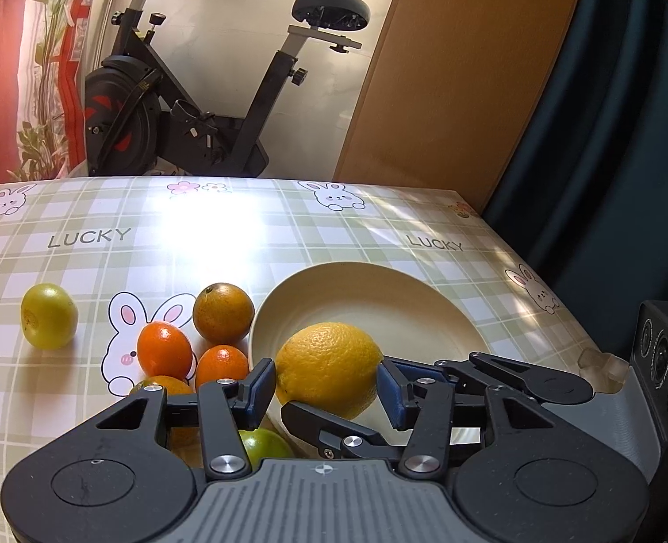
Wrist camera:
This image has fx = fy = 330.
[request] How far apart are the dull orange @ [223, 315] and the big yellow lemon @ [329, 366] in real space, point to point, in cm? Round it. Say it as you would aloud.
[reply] Nine centimetres
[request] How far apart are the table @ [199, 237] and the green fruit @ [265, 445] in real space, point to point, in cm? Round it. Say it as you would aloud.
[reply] Twenty-two centimetres
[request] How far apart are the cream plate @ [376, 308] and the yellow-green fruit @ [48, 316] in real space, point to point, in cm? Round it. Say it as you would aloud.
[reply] Twenty-six centimetres
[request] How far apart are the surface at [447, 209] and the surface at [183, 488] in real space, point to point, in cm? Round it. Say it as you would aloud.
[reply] Fifty-four centimetres
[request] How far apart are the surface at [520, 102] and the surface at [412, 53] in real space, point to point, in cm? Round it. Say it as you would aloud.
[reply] Twenty-one centimetres
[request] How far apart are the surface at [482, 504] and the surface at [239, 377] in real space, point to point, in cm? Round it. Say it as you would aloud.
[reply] Sixteen centimetres
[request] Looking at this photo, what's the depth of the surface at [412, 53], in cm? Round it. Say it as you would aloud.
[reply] Forty-seven centimetres
